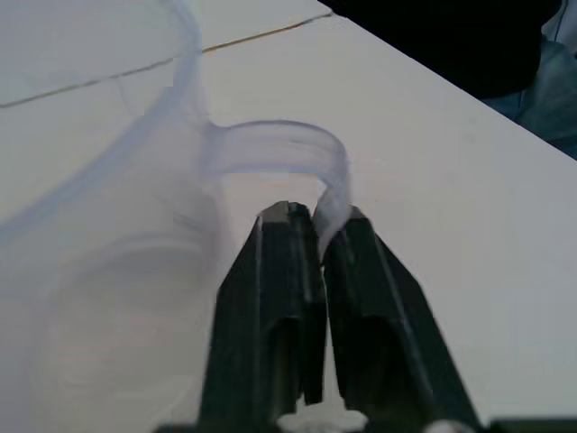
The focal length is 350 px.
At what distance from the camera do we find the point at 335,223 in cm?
7.3

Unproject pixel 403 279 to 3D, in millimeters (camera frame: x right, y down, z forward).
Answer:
(21, 12, 65)

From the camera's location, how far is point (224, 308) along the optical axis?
62 mm

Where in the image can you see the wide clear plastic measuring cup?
(100, 234)

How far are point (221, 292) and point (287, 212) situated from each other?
2.2cm

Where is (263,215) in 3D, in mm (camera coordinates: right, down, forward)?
(-6, 0, 77)

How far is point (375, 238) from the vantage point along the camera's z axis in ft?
0.230

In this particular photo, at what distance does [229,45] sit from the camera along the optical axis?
0.220 m

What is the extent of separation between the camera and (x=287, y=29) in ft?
0.776

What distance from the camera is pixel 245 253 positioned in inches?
2.69

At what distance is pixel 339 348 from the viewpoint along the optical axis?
0.066 metres

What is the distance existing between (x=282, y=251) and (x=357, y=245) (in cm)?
1.5
